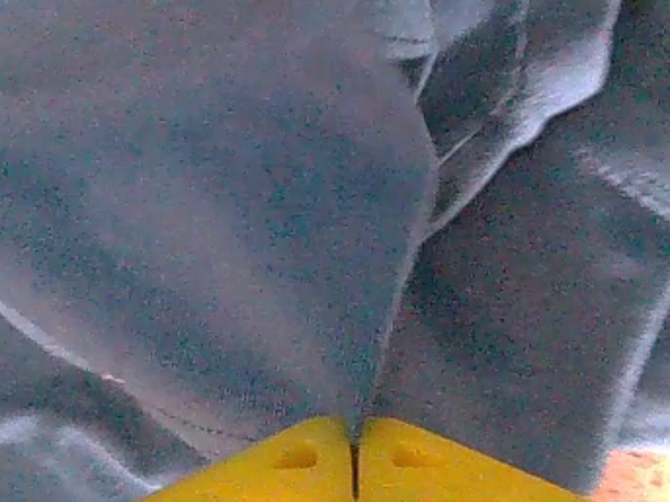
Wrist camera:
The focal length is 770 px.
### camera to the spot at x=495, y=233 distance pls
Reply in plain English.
7.3 inches or so.

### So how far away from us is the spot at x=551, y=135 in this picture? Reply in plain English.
About 7.2 inches.

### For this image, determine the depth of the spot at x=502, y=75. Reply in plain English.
Depth: 7.0 inches.

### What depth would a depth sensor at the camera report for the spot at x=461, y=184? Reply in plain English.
Approximately 7.2 inches.

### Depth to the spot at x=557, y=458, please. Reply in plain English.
Around 6.8 inches.

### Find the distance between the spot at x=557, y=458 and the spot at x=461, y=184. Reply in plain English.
That's roughly 2.6 inches.

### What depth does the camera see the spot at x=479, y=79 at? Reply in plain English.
Close to 7.1 inches.

